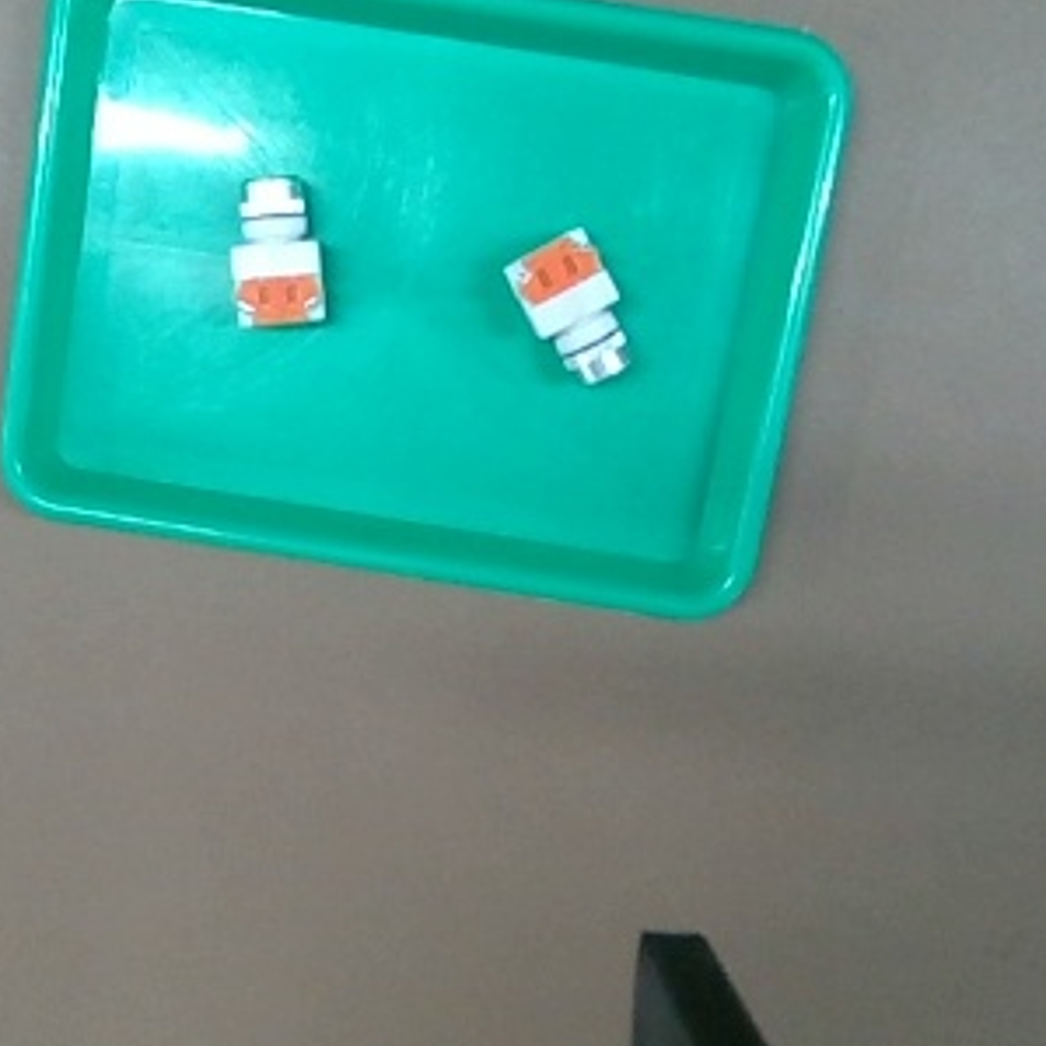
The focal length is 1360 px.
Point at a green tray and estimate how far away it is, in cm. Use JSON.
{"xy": [456, 124], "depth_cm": 59.0}
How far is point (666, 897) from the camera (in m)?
0.647
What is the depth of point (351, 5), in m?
0.573
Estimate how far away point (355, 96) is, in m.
0.589
